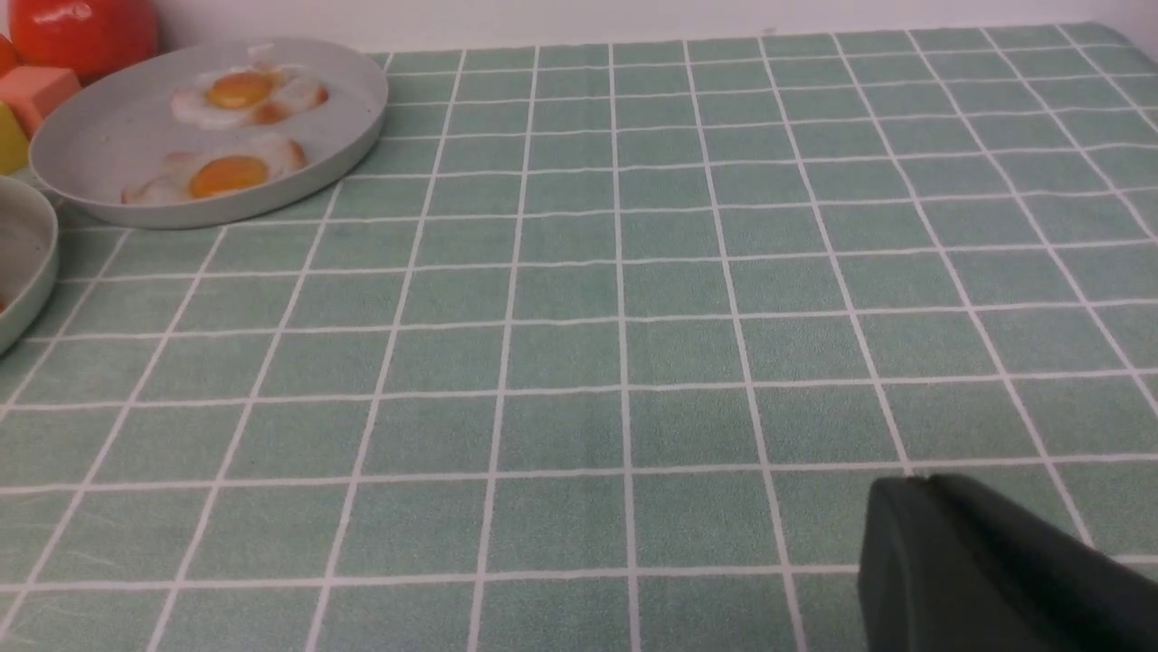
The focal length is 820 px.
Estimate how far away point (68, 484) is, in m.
0.292
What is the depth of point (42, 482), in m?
0.293
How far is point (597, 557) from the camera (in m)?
0.262
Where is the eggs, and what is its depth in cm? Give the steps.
Location: (222, 174)
Edges: (123, 189), (302, 151)
Size in pixels = √((302 - 123)² + (189 - 151)²) = 183 px
True size ≈ 8.9 cm
Distance from the camera = focal length × true size / size in pixels = 820 × 8.9 / 183 = 39.9 cm
